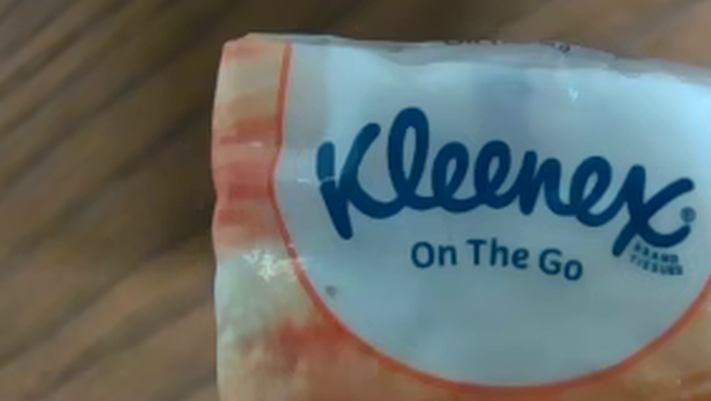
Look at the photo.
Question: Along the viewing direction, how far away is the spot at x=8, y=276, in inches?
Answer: 6.7 inches

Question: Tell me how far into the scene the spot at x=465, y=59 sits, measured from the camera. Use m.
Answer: 0.065 meters

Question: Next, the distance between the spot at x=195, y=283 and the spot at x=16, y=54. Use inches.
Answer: 2.2 inches

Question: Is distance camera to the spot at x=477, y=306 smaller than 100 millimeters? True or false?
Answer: true

